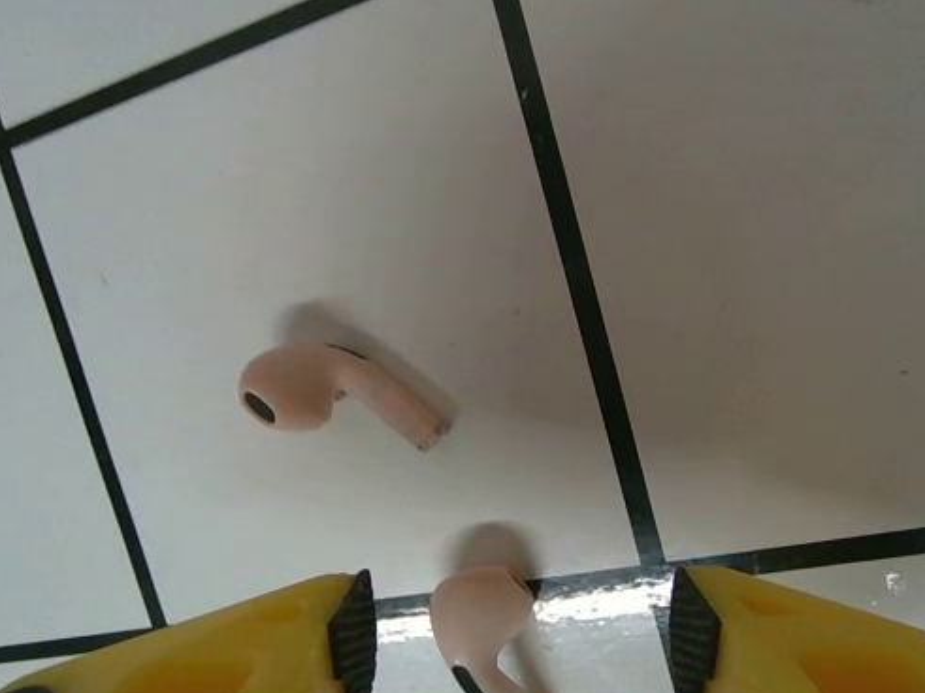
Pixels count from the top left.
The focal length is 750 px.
Prompt: Fingertips to the pink bud at (490, 644): how far? Reply in plain English.
Response: I'd put it at 3.0 centimeters.

Prompt: How far is it, along the gripper's heading, from the fingertips to the tile at (807, 253)? Reply in plain English.
Response: 3.0 centimeters more.

Prompt: In the tool frame, what's the up-or-down component of the offset to the tile at (807, 253) from the tool axis? Reply in plain English.
Response: A correction of 3.6 centimeters up.

Prompt: How far do I need to slide sideways to line up with the tile at (807, 253)? Reply in plain English.
Response: That's 4.0 centimeters to the right.

